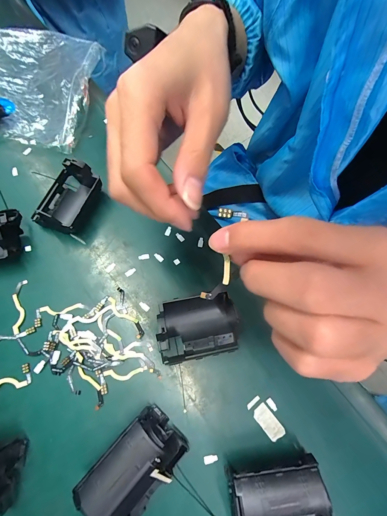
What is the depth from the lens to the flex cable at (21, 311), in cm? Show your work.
Edge pixels: (20, 282), (17, 335)
Actual span parallel to the image plane ≈ 5.1 cm
Span in the image = √((20 − 17)² + (335 − 282)²) = 53 px
Focal length ≈ 250 px
Depth = focal length × actual span / span in the image = 250 × 5.1 / 53 = 24.1 cm
